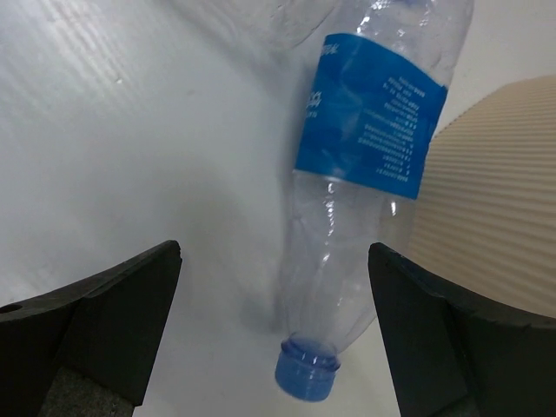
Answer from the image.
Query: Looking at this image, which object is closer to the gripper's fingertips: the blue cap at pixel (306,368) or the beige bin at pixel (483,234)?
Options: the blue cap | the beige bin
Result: the blue cap
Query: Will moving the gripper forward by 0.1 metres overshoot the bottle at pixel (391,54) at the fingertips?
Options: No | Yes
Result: Yes
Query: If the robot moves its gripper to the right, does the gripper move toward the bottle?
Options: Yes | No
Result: Yes
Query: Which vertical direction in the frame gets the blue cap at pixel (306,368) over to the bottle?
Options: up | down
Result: up
